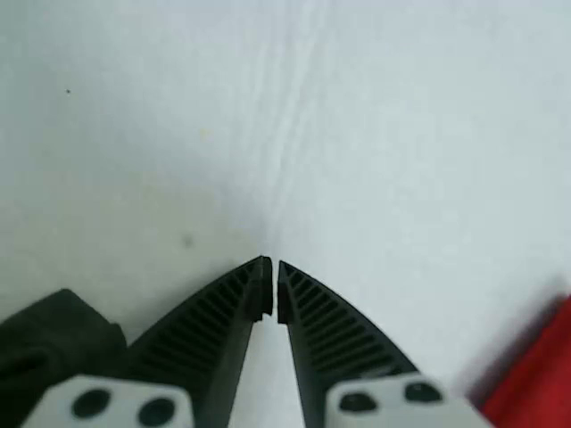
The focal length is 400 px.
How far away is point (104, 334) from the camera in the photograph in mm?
120

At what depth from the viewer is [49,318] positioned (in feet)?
0.389

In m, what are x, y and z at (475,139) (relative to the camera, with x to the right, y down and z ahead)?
(0.067, -0.028, 0.149)

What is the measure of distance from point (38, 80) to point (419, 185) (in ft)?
0.421

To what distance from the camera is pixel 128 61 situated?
12.6 centimetres

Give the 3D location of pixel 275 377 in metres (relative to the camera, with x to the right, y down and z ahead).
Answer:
(-0.007, 0.055, 0.137)

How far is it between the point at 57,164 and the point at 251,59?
0.069m

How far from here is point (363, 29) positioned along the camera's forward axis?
0.141 meters

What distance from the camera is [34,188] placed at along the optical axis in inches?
4.80

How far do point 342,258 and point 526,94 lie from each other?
0.310ft

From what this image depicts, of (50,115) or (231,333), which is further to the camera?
(50,115)

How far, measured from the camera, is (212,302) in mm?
110

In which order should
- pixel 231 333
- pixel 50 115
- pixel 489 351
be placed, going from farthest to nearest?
1. pixel 489 351
2. pixel 50 115
3. pixel 231 333

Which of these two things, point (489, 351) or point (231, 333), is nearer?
point (231, 333)

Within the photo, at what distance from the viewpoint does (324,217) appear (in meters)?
0.139

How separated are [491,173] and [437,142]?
2.4cm

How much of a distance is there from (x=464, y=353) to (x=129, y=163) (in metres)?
0.135

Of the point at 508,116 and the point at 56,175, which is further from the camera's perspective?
the point at 508,116

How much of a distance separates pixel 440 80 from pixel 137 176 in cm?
11.0

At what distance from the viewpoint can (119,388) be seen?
7.4cm

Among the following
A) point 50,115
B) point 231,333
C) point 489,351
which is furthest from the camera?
point 489,351

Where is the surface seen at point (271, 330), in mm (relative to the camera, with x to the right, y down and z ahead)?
(-8, 39, 136)

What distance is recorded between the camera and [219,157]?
0.433 feet
